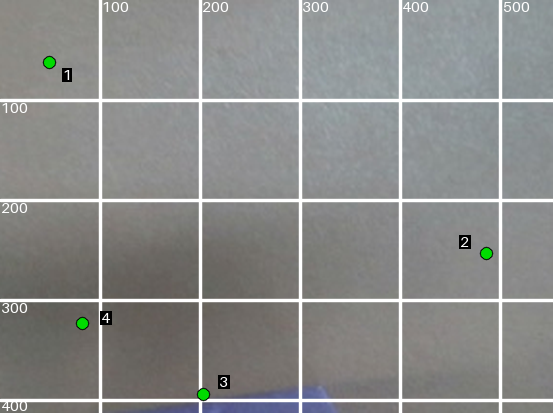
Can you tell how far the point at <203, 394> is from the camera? 7.3 in
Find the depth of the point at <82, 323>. 7.2 in
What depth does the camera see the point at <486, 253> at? 7.4 in
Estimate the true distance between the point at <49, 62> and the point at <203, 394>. 3.6 in
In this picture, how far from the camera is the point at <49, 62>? 7.1 in
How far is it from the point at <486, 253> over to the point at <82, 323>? 4.0 in
